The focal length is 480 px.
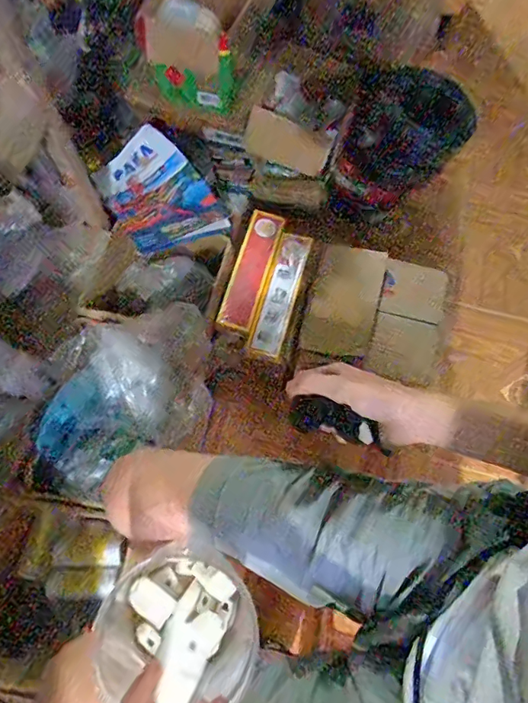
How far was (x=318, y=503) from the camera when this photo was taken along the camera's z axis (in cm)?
47.3

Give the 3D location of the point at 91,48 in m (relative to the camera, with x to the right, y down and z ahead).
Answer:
(-0.358, -0.629, 0.958)

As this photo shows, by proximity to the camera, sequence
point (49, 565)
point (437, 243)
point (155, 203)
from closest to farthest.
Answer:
point (49, 565) → point (155, 203) → point (437, 243)

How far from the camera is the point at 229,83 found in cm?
101.0

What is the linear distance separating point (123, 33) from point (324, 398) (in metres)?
0.929

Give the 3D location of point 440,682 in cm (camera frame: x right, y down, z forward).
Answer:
(15.3, 28.7, 42.7)

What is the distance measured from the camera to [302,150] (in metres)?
1.061

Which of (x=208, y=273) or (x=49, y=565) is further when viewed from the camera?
(x=208, y=273)

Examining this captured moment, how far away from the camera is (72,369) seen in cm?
86.0

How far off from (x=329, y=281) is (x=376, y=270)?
10.2 centimetres

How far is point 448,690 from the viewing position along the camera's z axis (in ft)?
1.379

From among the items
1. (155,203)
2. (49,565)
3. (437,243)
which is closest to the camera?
(49,565)

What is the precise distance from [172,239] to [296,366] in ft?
1.196

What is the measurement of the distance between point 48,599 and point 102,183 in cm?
84.6

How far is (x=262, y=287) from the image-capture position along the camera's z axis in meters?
1.015

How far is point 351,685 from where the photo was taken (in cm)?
45.7

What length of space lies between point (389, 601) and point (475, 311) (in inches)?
36.65

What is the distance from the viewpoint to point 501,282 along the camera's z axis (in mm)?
1198

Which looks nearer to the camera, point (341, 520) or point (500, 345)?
point (341, 520)

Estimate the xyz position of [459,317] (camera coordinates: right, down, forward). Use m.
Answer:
(0.488, -0.087, 1.198)

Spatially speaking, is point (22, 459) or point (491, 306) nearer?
point (22, 459)

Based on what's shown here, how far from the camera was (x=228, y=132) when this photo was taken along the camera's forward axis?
1.118 m

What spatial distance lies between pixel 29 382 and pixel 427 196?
893 millimetres
